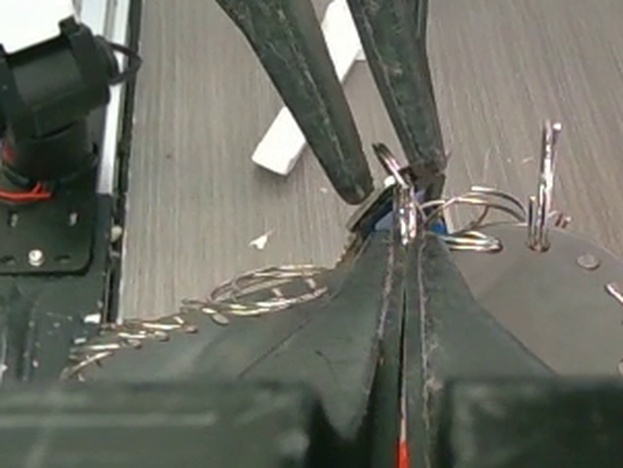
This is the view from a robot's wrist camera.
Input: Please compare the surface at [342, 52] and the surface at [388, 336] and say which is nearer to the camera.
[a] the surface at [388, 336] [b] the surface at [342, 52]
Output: a
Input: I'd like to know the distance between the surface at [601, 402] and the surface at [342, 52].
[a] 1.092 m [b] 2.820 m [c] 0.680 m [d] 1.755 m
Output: c
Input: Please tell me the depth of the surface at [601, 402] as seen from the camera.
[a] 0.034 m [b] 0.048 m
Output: a
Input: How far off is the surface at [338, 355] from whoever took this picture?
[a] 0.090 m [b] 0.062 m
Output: a
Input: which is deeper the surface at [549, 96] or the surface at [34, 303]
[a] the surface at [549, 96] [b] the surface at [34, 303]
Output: a
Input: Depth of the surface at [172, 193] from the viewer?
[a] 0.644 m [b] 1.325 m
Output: a
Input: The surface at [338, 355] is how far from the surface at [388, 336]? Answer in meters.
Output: 0.008 m
